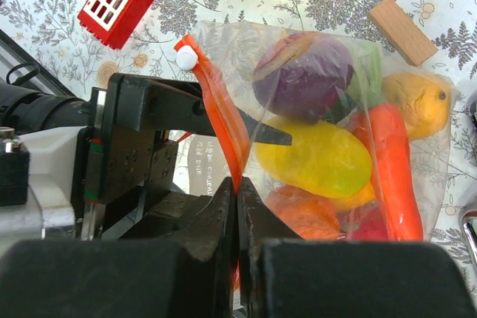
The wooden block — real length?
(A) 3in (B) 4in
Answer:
A
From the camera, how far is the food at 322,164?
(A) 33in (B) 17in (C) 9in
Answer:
C
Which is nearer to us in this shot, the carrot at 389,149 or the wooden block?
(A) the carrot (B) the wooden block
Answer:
A
